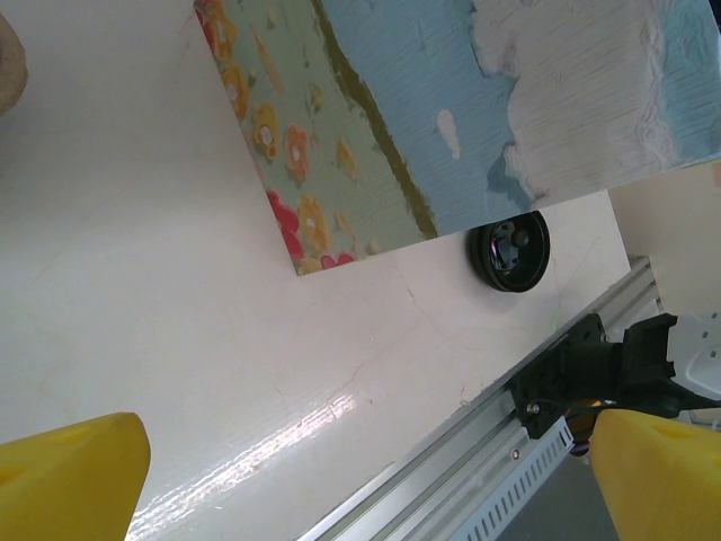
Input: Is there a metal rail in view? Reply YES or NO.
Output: YES.
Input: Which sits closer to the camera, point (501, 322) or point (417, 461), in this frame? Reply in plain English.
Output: Of point (501, 322) and point (417, 461), the shallower in depth is point (417, 461).
